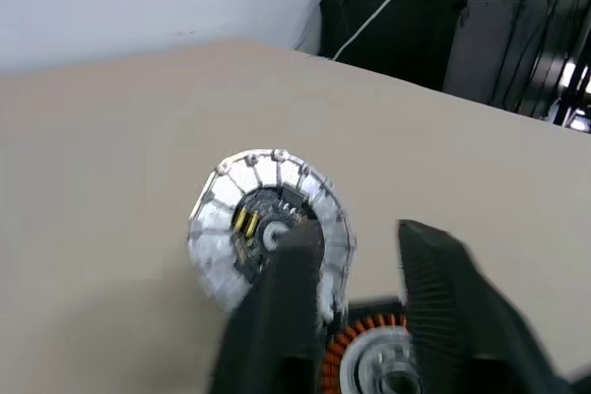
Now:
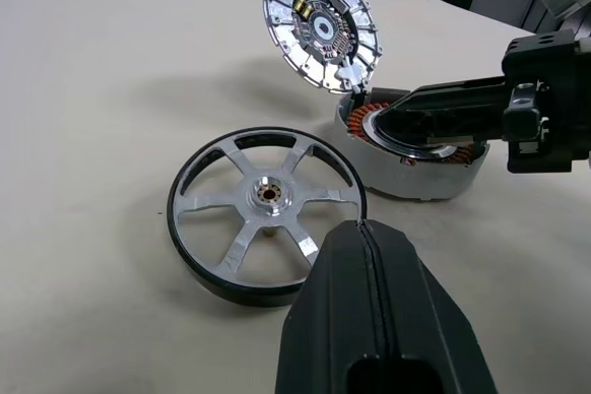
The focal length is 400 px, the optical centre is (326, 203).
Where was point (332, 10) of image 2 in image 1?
[286, 208]
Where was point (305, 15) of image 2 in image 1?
[249, 231]
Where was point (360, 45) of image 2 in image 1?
[327, 246]
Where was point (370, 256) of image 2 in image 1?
on the gripper
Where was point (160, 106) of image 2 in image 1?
[76, 356]
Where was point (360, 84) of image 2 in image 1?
[333, 304]
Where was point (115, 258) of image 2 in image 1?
out of view
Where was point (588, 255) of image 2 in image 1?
out of view
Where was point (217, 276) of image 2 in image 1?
out of view
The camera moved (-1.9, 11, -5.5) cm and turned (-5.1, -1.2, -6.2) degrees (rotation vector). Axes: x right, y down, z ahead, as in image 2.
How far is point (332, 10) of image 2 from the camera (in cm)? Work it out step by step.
Match in image 1: (286, 208)
Lens distortion: small
With the camera's turn undone = (286, 208) rotated by (5.1, 1.2, 6.2) degrees = (296, 169)
Parallax in y = 169 - 10 = 159 px
Pixels from centre = 169 - 203 = -34 px
Depth = (focal length * move down - pixels from centre * move ahead) / parallax = (400 * 11 - (-34) * (-5.5)) / 159 = (4400 - 187) / 159 = 4213 / 159 = 26.5 cm
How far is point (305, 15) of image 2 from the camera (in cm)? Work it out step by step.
Match in image 1: (249, 231)
Lens distortion: small
With the camera's turn undone = (249, 231) rotated by (5.1, 1.2, 6.2) degrees = (257, 187)
Parallax in y = 187 - 15 = 172 px
Pixels from centre = 187 - 203 = -16 px
Depth = (focal length * move down - pixels from centre * move ahead) / parallax = (400 * 11 - (-16) * (-5.5)) / 172 = (4400 - 88) / 172 = 4312 / 172 = 25.1 cm
